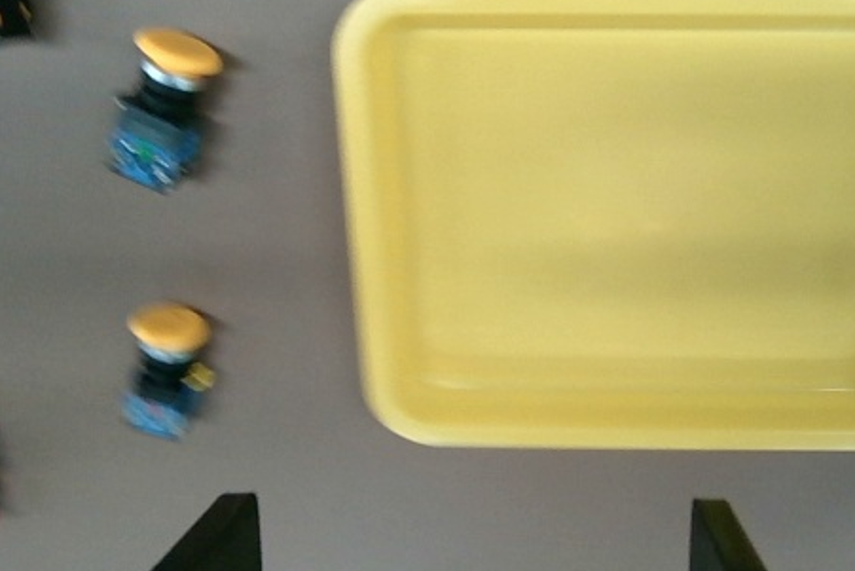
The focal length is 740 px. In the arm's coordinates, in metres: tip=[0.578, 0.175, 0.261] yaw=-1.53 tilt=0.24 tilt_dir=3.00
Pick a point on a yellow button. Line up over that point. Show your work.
Yellow button: pixel (179, 54)
Spot straight below the gripper: (527, 192)
Gap right in the image ~ -0.171 m
Gap up in the image ~ 0.080 m
Image right, in the arm's axes = (cos(yaw), sin(yaw)) = (cos(-1.53), sin(-1.53)) = (0.041, -0.999)
Image up, in the arm's axes = (-sin(yaw), cos(yaw)) = (0.999, 0.041)
Move = gap right * image right + gap up * image up = -0.171 * (0.041, -0.999) + 0.080 * (0.999, 0.041) = (0.073, 0.174) m
New position = tip + move = (0.578, 0.175) + (0.073, 0.174) = (0.651, 0.349) m
Length of the move = sqrt(0.073**2 + 0.174**2) = 0.189 m
Lined up before the move (within 0.02 m)? 0.189 >= 0.02, so no
